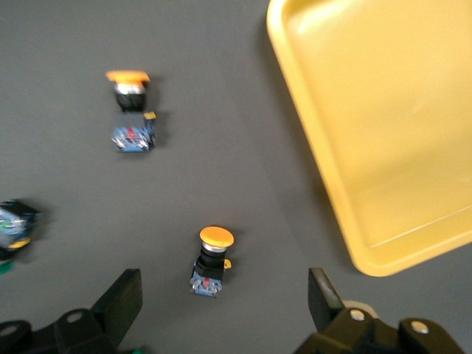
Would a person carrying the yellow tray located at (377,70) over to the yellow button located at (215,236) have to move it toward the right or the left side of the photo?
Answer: Left.
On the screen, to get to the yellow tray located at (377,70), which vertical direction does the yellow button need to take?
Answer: Up.
